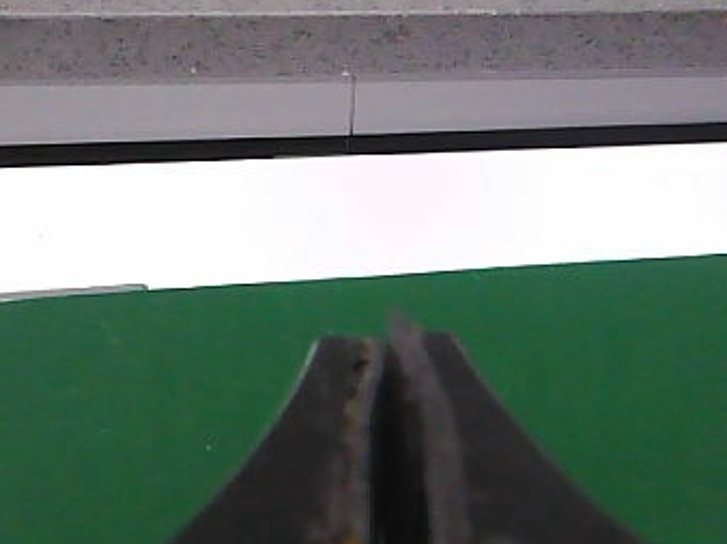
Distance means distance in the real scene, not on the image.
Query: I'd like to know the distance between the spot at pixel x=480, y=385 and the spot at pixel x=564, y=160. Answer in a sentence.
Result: Taking depth into account, the spot at pixel x=480, y=385 and the spot at pixel x=564, y=160 are 53.6 cm apart.
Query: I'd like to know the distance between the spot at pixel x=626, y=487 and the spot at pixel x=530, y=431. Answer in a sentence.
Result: Taking depth into account, the spot at pixel x=626, y=487 and the spot at pixel x=530, y=431 are 3.9 cm apart.
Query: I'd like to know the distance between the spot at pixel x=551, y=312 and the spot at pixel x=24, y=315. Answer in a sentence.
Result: Taking depth into account, the spot at pixel x=551, y=312 and the spot at pixel x=24, y=315 are 20.4 cm apart.
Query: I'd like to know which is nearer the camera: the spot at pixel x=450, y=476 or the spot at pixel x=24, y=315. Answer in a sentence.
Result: Of the spot at pixel x=450, y=476 and the spot at pixel x=24, y=315, the lower depth value goes to the spot at pixel x=450, y=476.
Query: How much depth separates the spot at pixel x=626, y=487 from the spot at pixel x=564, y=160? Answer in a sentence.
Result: From the viewpoint, the spot at pixel x=564, y=160 is farther than the spot at pixel x=626, y=487 by approximately 26.5 cm.
